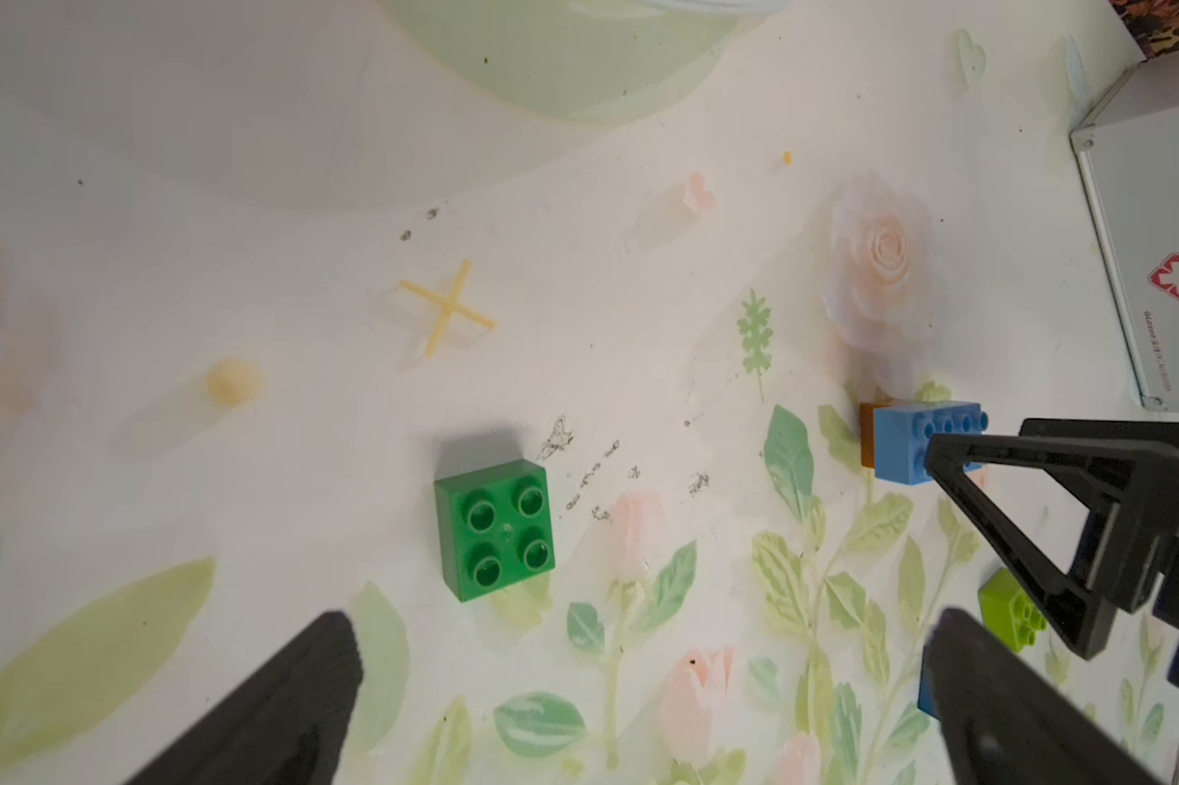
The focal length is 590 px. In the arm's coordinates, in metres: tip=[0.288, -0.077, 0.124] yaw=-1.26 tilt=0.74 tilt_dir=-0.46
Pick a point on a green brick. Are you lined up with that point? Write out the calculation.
Green brick: pixel (498, 529)
Spot straight below the gripper: (472, 500)
Offset right in the picture ~ 0.007 m
Offset up in the picture ~ -0.010 m
Picture right, in the arm's axes = (cos(yaw), sin(yaw)) = (cos(-1.26), sin(-1.26)) = (0.306, -0.952)
Picture up, in the arm's axes = (-sin(yaw), cos(yaw)) = (0.952, 0.306)
Move = offset right * picture right + offset up * picture up = 0.007 * (0.306, -0.952) + (-0.010) * (0.952, 0.306) = (-0.007, -0.010) m
New position = tip + move = (0.288, -0.077) + (-0.007, -0.010) = (0.281, -0.087) m
Length of the move = sqrt((-0.007)**2 + (-0.010)**2) = 0.012 m
Lined up (within 0.02 m)? 0.012 < 0.02, so yes
